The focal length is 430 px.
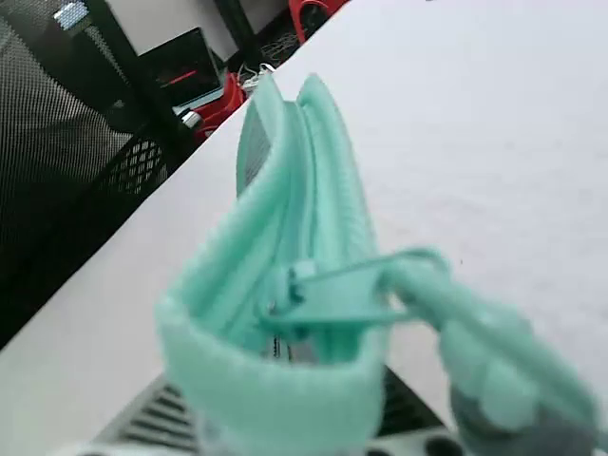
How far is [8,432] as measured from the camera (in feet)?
1.152

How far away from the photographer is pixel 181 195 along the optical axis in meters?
0.415

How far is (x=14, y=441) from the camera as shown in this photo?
0.342 m

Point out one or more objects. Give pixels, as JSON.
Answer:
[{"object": "pouch", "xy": [286, 247]}, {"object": "black mesh chair", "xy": [66, 142]}]

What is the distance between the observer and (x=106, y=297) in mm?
385

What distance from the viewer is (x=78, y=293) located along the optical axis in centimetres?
41.0
